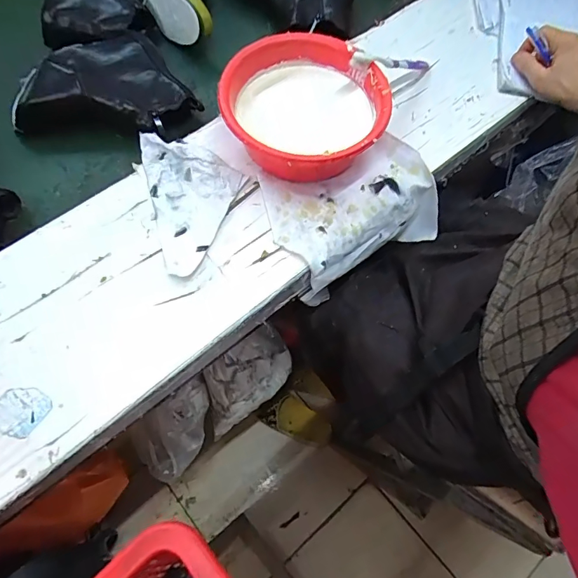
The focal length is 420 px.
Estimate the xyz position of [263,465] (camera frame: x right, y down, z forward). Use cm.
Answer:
(-6.6, 45.6, 107.5)

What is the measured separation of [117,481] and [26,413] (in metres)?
0.490

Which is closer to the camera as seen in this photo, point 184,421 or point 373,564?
point 184,421

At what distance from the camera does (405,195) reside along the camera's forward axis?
0.512 m

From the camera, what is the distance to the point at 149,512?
1.023 m

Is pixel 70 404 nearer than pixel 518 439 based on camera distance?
No

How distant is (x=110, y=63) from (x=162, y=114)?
9.5 centimetres

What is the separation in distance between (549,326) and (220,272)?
32.0cm

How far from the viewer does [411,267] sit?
1.772ft

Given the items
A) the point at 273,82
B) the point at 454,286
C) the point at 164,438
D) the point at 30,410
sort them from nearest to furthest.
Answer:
the point at 30,410
the point at 454,286
the point at 273,82
the point at 164,438

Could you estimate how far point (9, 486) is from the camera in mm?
374

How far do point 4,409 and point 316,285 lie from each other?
33.8 cm

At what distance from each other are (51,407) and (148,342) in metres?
0.106

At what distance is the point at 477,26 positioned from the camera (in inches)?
24.98

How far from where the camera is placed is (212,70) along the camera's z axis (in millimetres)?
625

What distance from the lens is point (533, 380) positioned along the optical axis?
0.245 m

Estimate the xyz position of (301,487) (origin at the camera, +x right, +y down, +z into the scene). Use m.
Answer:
(0.031, 0.504, 1.059)

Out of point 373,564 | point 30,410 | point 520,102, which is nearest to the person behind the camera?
point 30,410

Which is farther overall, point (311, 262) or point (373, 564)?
point (373, 564)

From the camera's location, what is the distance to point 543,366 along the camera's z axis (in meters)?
0.238

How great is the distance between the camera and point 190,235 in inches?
18.61

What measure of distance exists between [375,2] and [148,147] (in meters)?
0.455

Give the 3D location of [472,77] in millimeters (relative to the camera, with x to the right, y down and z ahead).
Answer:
(263, -303, 598)
